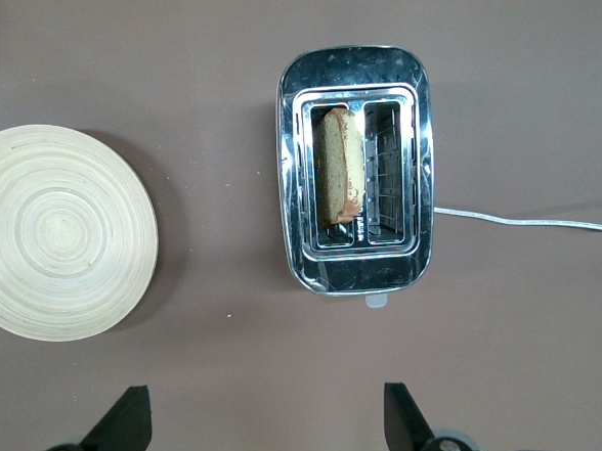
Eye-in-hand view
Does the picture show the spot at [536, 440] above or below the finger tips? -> below
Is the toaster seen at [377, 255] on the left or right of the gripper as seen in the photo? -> right
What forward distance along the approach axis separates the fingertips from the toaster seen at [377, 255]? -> 9.5 inches
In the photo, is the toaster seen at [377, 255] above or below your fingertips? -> above
